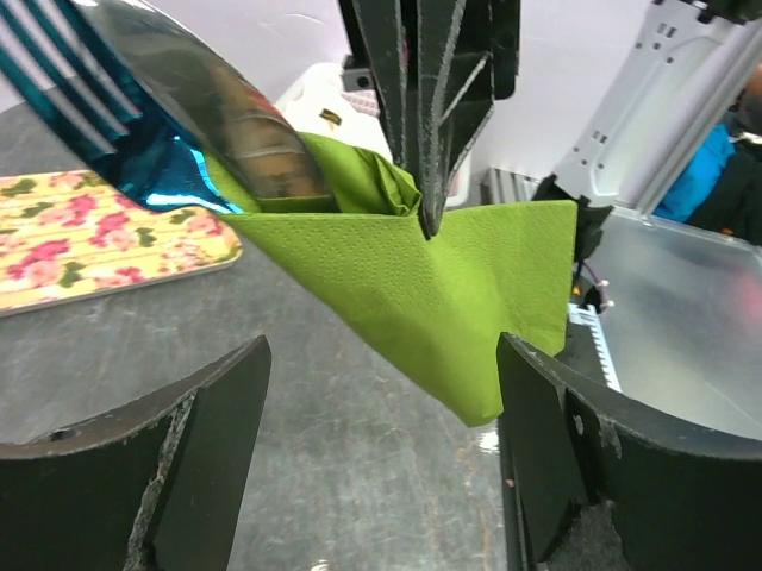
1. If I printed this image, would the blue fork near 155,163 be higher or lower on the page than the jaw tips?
Higher.
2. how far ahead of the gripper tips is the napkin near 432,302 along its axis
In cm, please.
Approx. 2.3 cm.
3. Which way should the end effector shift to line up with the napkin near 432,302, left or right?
Right.
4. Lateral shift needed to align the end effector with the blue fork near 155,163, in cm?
Left: 4.8 cm.
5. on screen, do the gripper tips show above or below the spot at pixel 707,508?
Above.
